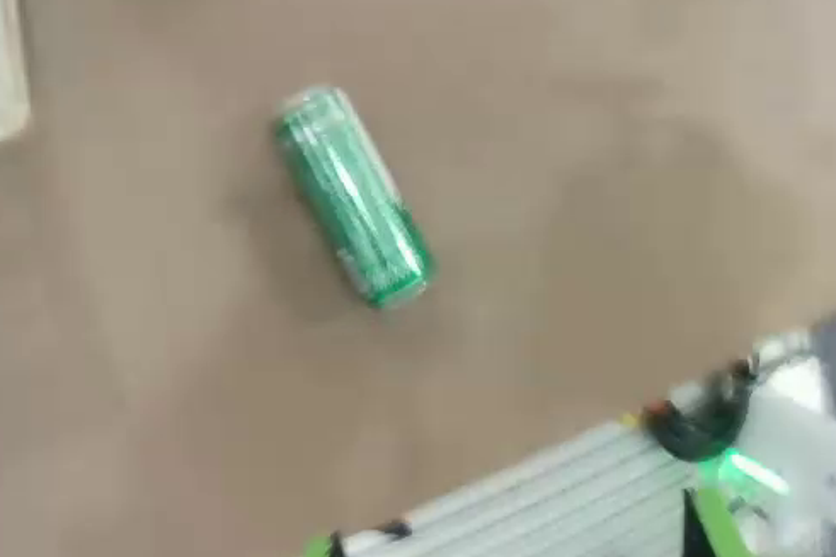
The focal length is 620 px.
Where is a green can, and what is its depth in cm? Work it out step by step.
Location: (351, 195)
Edge pixels: (317, 216), (390, 177)
Apparent size = sqrt((390 - 317)**2 + (216 - 177)**2) = 83 px
Real size ~ 5.1 cm
Distance = focal length * real size / apparent size = 620 * 5.1 / 83 = 38.1 cm
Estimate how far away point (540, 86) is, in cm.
45.0
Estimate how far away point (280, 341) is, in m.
0.396
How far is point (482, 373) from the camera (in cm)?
47.0
